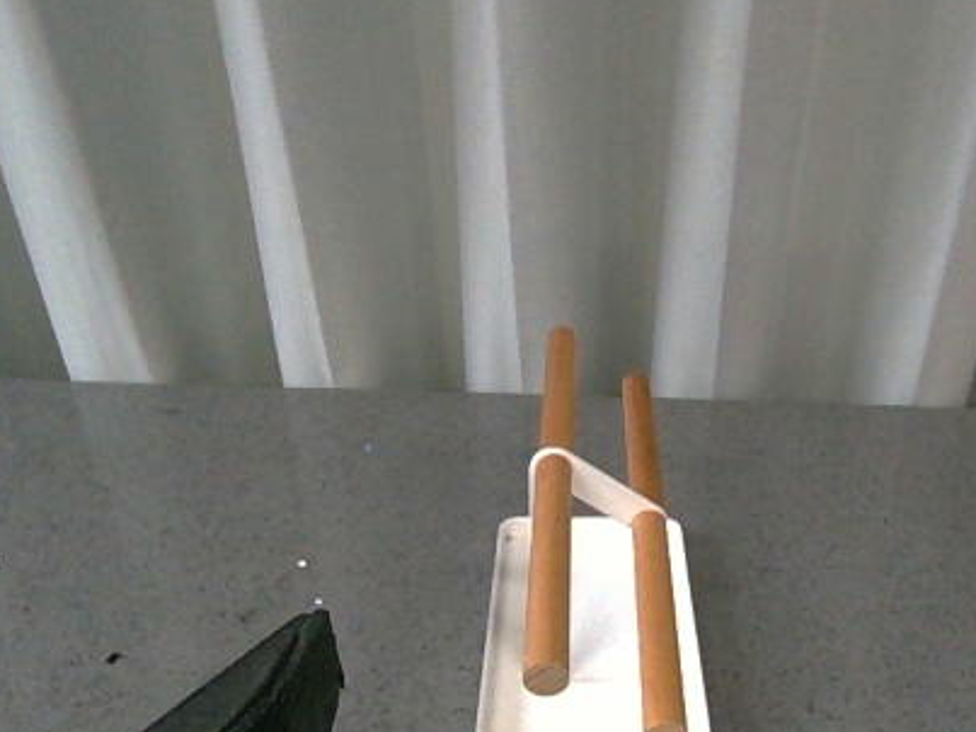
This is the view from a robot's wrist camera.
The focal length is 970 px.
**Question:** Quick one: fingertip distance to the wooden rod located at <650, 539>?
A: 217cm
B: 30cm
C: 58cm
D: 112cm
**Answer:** B

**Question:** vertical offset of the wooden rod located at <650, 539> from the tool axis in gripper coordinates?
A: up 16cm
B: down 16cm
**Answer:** B

